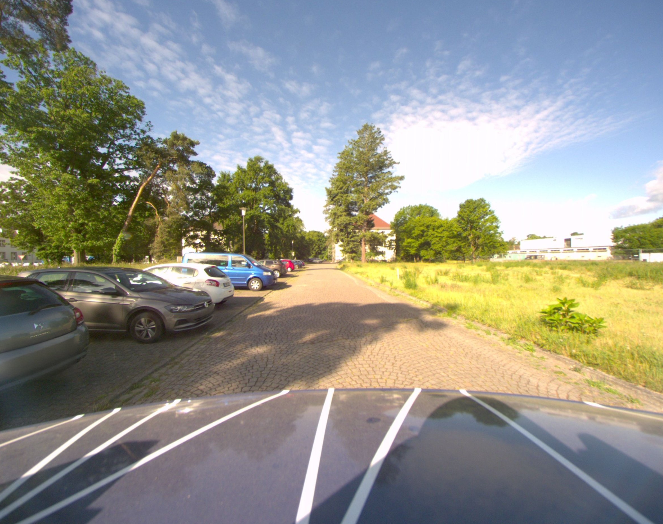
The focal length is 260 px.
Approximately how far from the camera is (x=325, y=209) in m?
58.4

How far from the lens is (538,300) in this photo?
955cm

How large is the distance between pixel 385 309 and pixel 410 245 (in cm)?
5494

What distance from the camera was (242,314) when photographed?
8.25 metres

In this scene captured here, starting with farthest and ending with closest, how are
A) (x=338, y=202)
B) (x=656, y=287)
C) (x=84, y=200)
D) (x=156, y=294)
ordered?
(x=338, y=202) > (x=84, y=200) > (x=656, y=287) > (x=156, y=294)

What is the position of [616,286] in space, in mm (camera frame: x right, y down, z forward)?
(12897, 1083, 11541)

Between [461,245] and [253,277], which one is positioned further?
[461,245]

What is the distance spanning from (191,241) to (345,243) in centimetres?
2947

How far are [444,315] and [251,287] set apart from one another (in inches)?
360

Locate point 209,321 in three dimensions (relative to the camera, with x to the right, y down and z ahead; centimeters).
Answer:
(-283, 138, 595)

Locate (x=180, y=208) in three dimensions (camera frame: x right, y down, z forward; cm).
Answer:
(-2197, -781, 3738)

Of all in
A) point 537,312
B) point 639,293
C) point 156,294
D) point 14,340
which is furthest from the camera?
point 639,293

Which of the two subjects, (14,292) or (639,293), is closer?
(14,292)

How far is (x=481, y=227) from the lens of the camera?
40.7 m

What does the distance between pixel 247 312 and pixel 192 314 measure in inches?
128

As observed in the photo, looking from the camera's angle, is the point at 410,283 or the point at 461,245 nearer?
the point at 410,283

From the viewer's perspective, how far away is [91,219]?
3224cm

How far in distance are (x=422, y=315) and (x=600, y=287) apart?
9833 mm

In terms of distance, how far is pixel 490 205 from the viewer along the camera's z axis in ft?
141

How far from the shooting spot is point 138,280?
6130 millimetres

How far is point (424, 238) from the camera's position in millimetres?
55228

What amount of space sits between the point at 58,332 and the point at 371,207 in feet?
158

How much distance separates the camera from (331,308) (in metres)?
8.60
